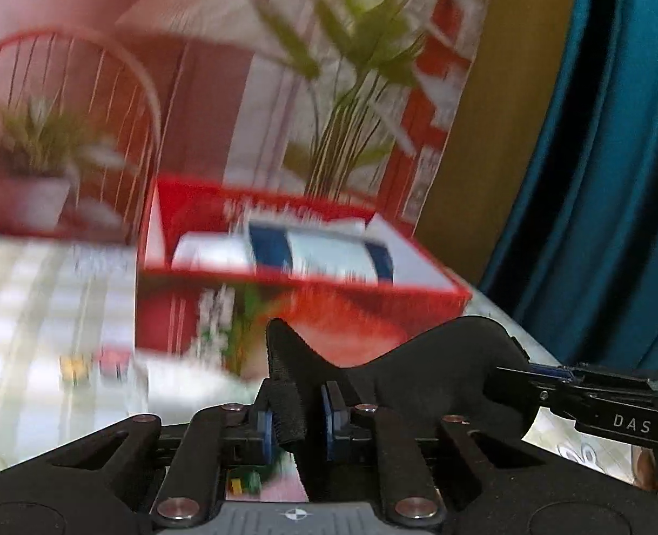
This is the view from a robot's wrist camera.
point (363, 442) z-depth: 0.096 meters
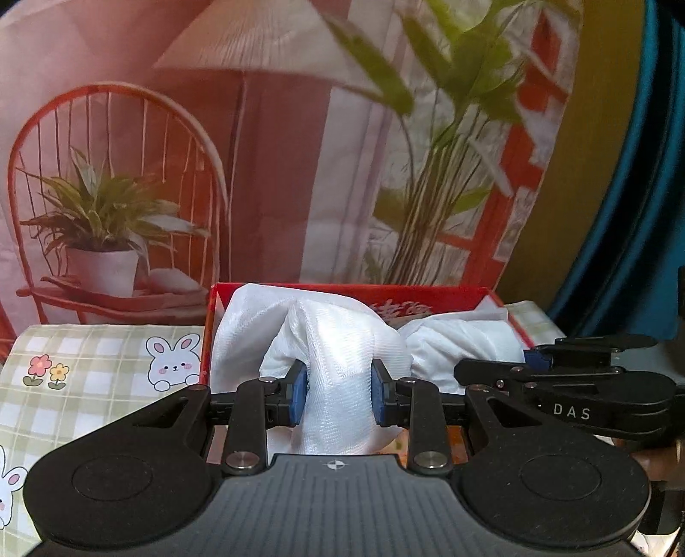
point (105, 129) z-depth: 0.298 meters
